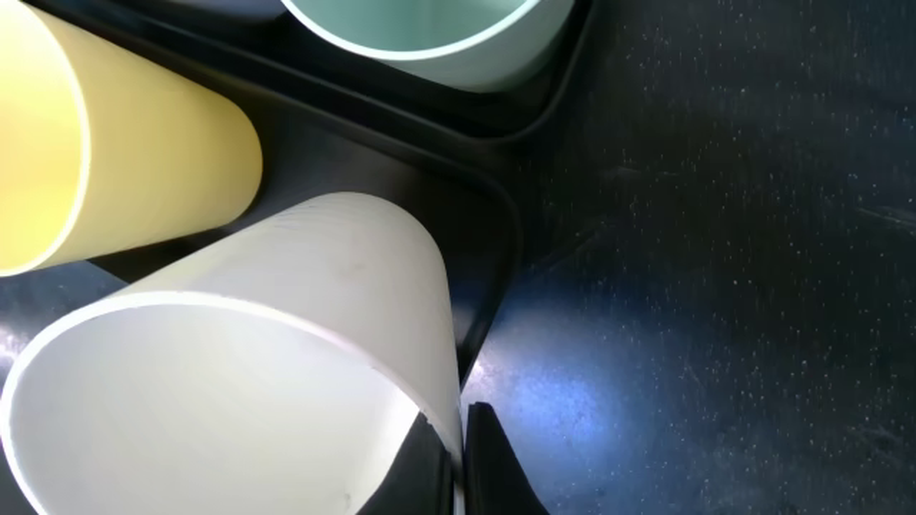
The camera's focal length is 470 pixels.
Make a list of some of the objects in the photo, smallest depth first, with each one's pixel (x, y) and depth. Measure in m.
yellow cup: [105, 148], 0.112 m
black plastic tray: [281, 55], 0.178 m

